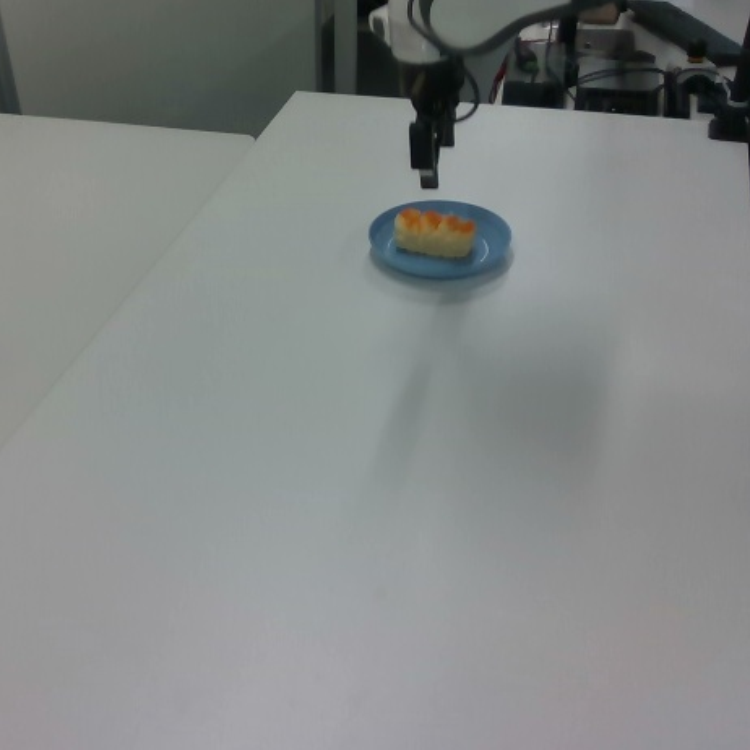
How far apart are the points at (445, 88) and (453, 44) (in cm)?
16.1
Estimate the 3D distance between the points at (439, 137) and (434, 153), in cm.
2.0
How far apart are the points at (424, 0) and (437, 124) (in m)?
0.220
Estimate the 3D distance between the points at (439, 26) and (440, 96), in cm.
17.9
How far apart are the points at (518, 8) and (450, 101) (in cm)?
25.9
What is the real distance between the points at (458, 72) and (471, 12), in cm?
19.6
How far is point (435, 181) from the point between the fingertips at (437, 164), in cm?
5.2
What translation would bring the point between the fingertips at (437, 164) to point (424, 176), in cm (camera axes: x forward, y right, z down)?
-5.0, -2.6, 2.4
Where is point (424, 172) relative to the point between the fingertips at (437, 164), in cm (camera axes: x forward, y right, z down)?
-5.2, -2.6, 2.0
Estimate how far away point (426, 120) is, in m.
1.157
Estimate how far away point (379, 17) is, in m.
1.155
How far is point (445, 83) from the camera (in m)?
1.140
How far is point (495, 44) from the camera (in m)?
0.978
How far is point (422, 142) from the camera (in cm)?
116.4
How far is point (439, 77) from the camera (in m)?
1.132
